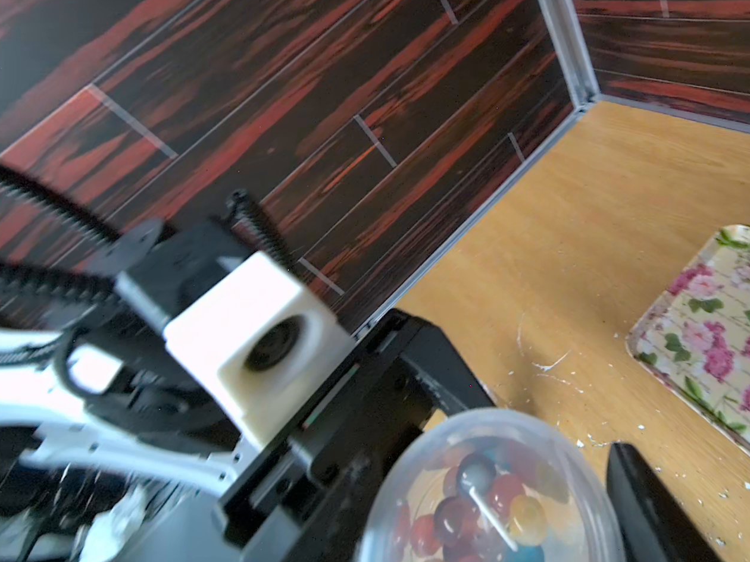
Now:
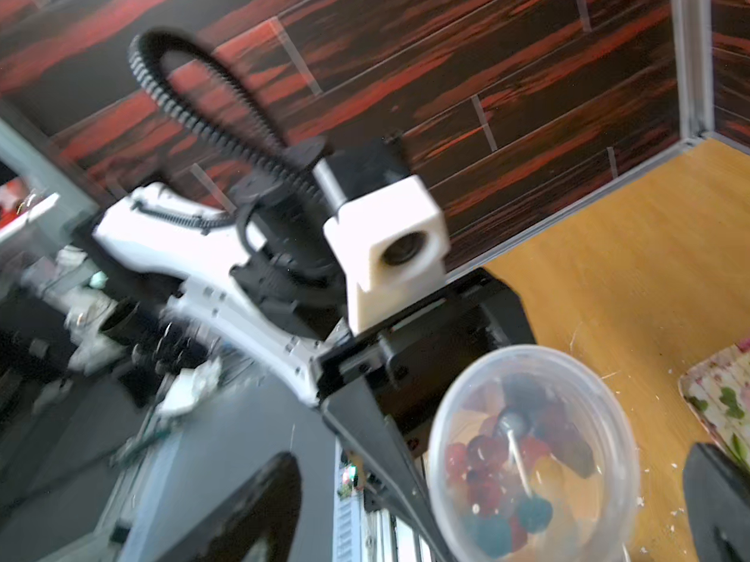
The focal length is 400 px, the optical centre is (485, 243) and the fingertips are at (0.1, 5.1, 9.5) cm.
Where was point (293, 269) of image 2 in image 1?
[164, 385]
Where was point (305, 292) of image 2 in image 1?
[180, 417]
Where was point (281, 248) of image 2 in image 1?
[139, 367]
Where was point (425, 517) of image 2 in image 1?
out of view
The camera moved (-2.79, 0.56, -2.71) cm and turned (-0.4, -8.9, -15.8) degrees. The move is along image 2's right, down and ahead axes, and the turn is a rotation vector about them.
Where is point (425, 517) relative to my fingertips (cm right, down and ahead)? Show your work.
Match in image 1: out of view, so can't triangulate
Depth ≈ 14.4 cm
Right of the camera ≈ -2.2 cm
Down from the camera ≈ 9.2 cm
From the fingertips = (right, down, depth) - fingertips = (-2.2, 9.2, 14.4) - (0.1, 5.1, 9.5) = (-2.3, 4.1, 4.9) cm
Between the fingers? no
